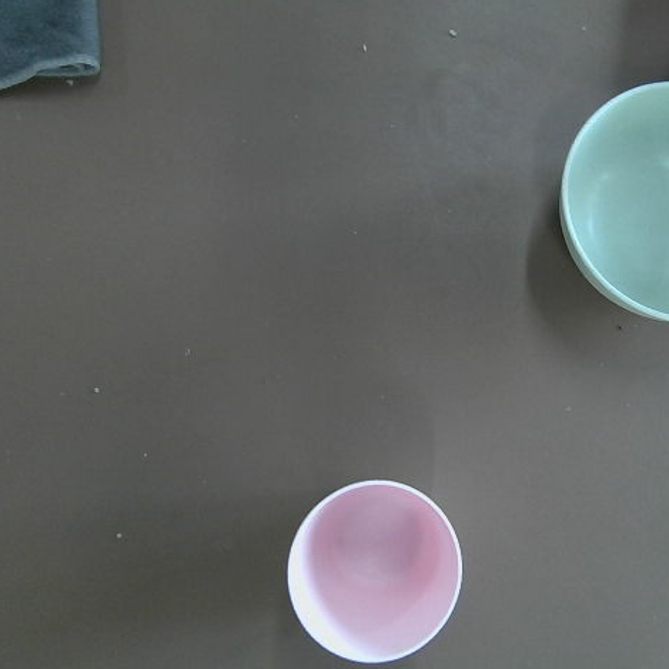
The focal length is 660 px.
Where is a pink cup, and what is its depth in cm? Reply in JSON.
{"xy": [377, 571], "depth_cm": 36.6}
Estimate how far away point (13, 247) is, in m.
0.383
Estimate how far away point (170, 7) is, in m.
0.411
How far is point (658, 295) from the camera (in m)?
0.383
